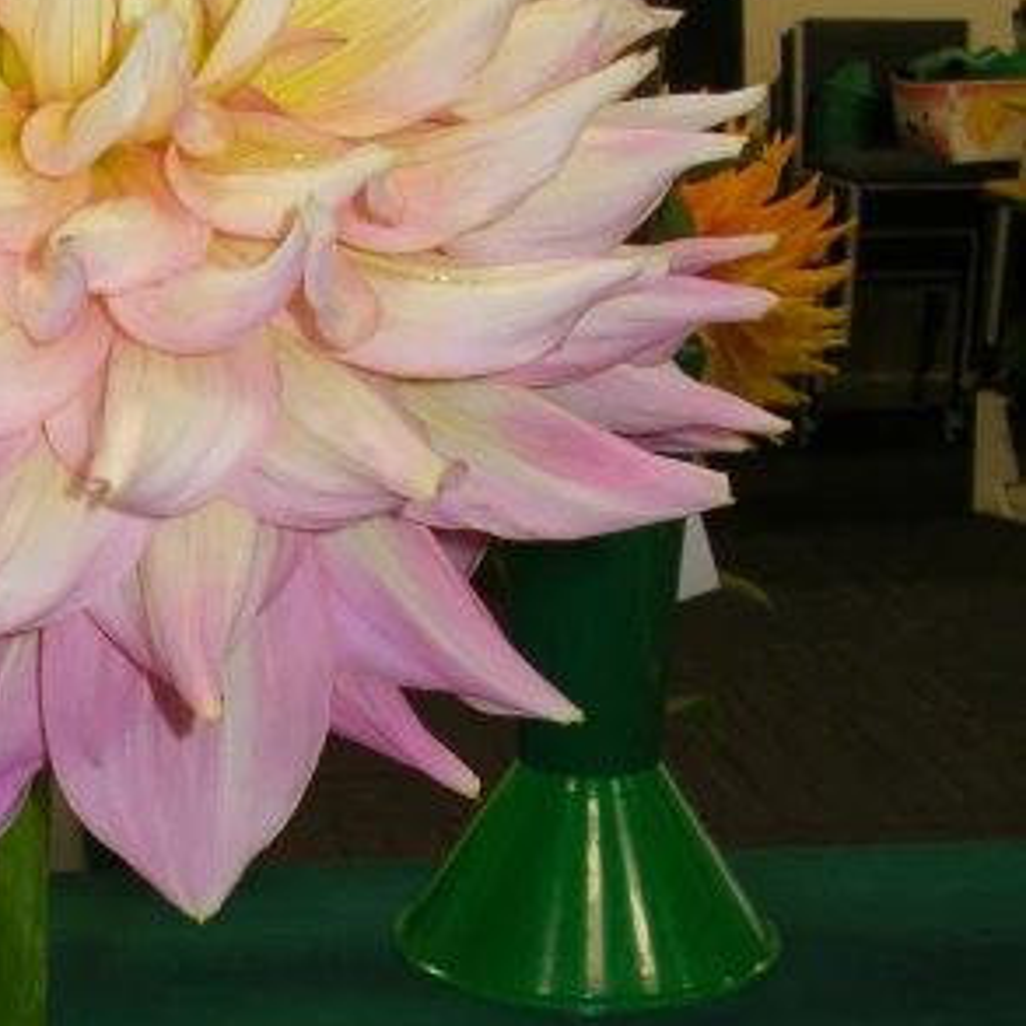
Which is more close to camera, the green plastic cone vase at column 590, row 814 or the large pink and white dahlia?
Answer:
The large pink and white dahlia
Planning a pinch grasp on the dahlia petal at column 183, row 758: how wide is it in meters?
Answer:
0.059 metres
What distance separates the dahlia petal at column 183, row 758 from the camera in meters?
Answer:
0.776 metres
